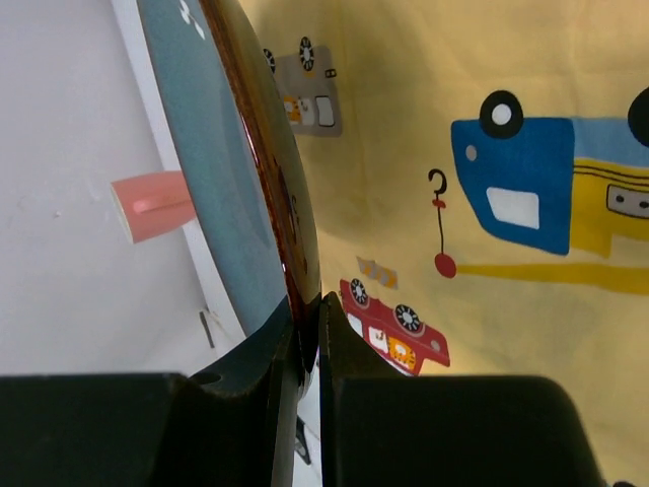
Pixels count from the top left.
Which one is farther, camera-wise: point (86, 303) or point (245, 295)?
Answer: point (86, 303)
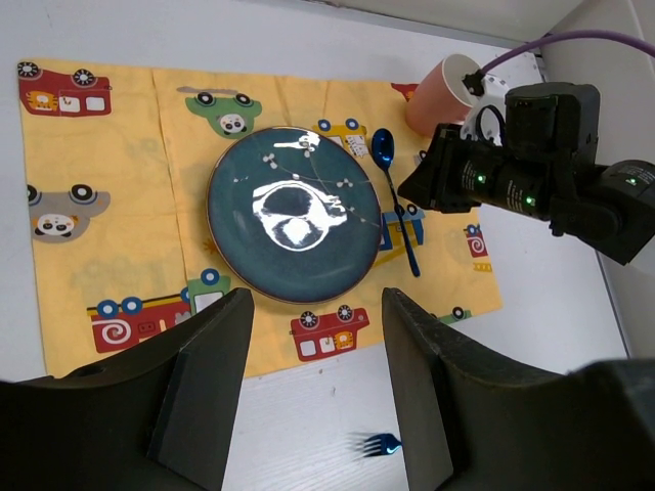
Which one is farther, camera-wise: point (478, 305) or point (331, 385)?
Answer: point (478, 305)
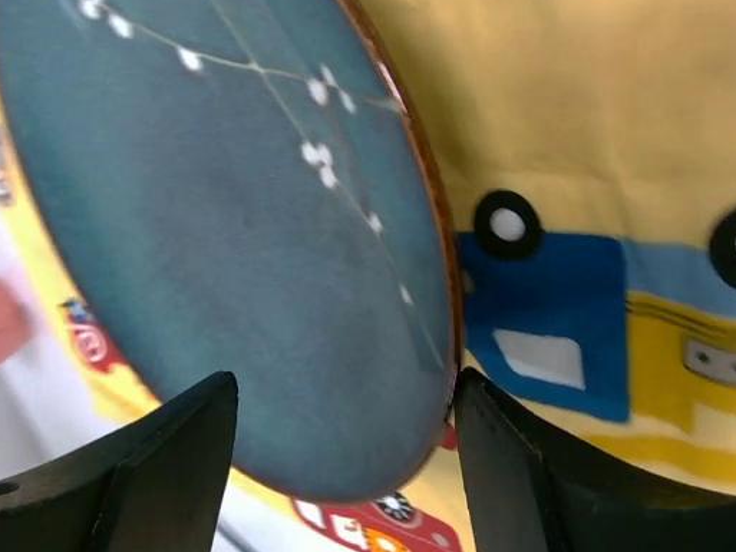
Which one is farther, camera-wise: point (208, 287) or point (277, 26)?
Answer: point (208, 287)
